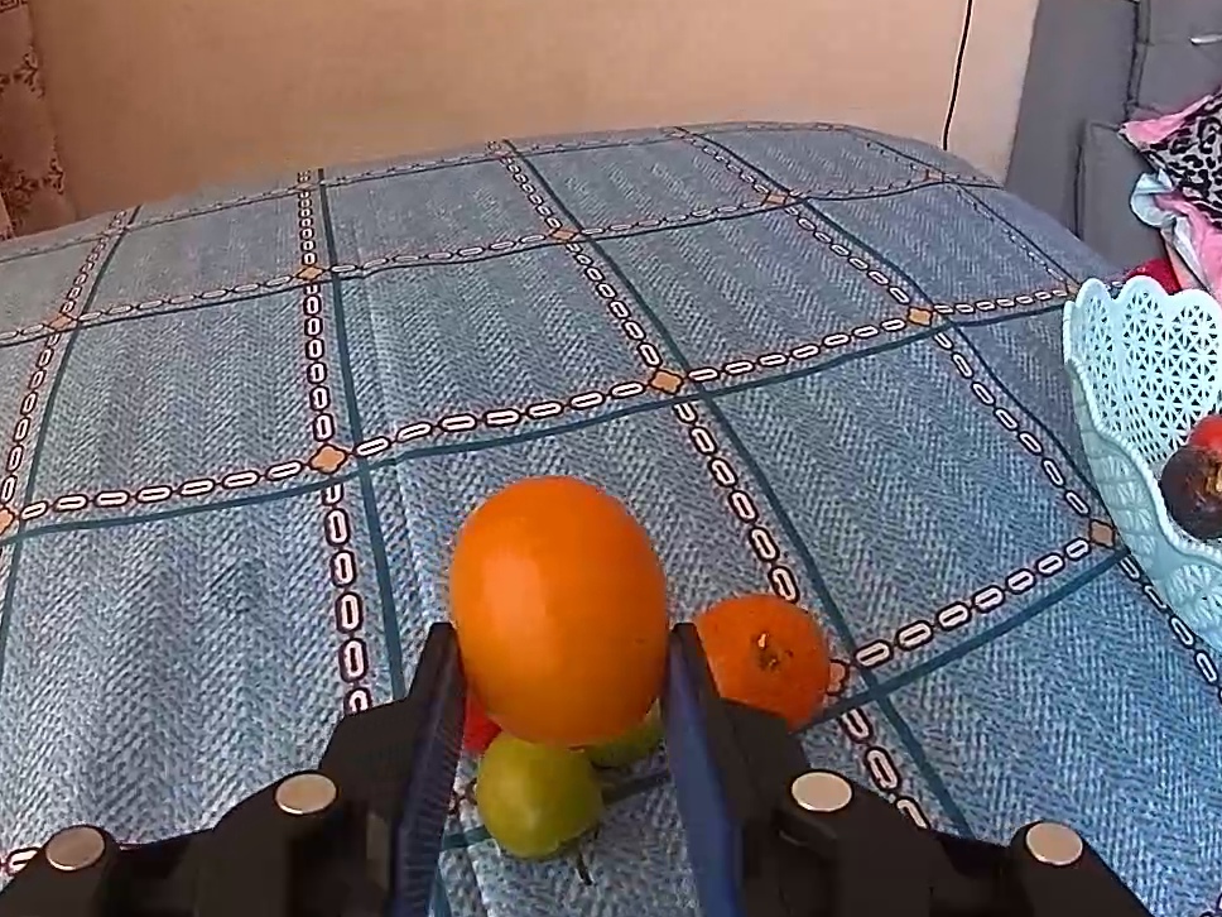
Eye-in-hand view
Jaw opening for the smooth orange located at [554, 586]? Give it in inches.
1.3 in or so.
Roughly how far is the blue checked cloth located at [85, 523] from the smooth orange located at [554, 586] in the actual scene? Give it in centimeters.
Somewhere around 20.0 cm.
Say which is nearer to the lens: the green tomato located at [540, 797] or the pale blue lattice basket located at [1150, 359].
The green tomato is nearer.
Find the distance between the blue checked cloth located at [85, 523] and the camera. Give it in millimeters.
Estimated at 230 mm.
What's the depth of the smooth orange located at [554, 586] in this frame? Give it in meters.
Maybe 0.111 m.
